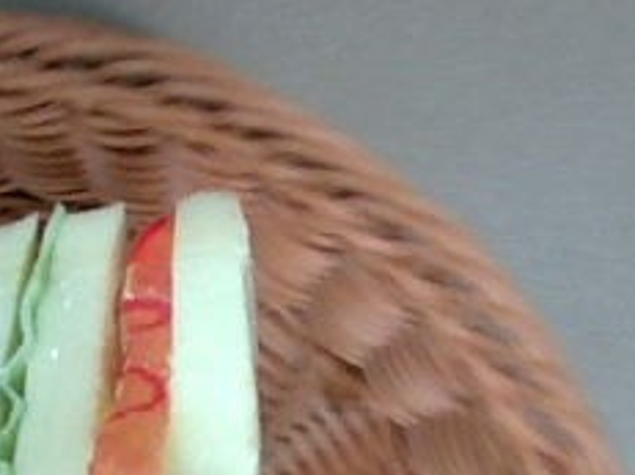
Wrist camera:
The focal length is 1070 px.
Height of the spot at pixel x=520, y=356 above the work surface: 4.8 cm.
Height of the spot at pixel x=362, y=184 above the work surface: 5.1 cm.
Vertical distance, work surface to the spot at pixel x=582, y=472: 4.6 cm.
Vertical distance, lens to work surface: 25.6 cm.
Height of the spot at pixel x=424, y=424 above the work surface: 2.5 cm.
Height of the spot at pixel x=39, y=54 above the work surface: 5.4 cm.
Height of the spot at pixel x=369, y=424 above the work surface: 1.8 cm.
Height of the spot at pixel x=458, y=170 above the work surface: 0.0 cm.
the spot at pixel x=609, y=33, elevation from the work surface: 0.0 cm.
